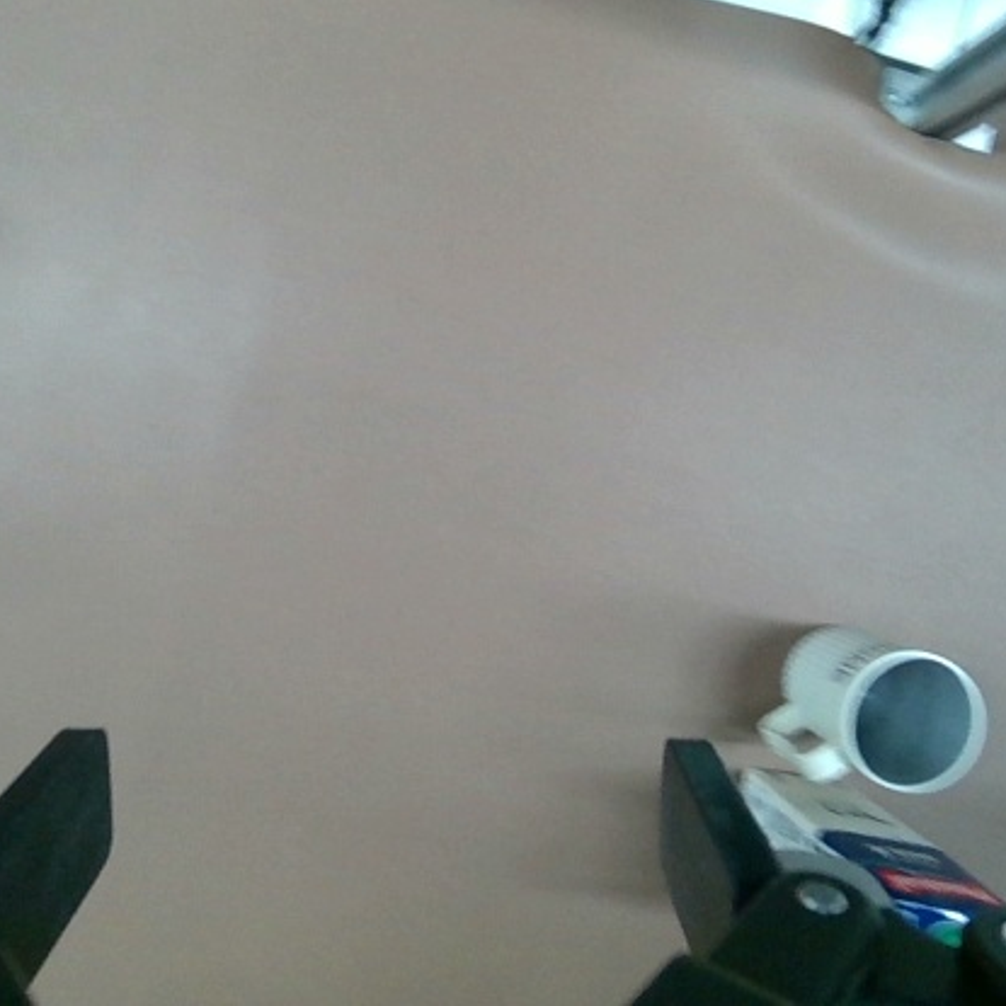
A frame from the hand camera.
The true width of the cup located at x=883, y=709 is eight centimetres.
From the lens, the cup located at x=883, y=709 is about fifty-nine centimetres away.
